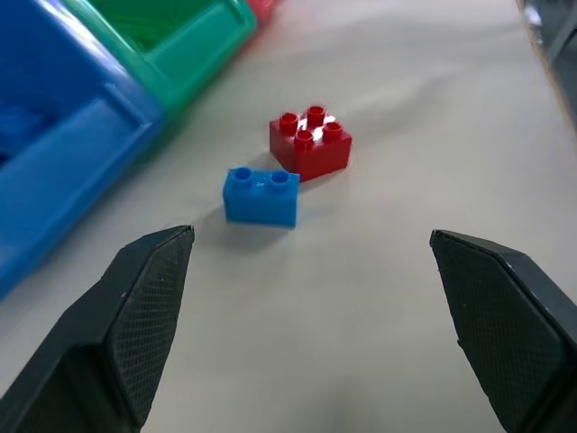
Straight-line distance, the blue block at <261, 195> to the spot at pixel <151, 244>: 3 in.
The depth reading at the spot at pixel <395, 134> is 8 in.
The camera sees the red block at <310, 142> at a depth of 7 in.
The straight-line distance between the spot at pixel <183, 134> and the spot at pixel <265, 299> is 5 in.
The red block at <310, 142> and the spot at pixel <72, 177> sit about 4 in from each other.
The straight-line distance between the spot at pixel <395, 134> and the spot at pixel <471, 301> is 6 in.
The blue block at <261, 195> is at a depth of 6 in.
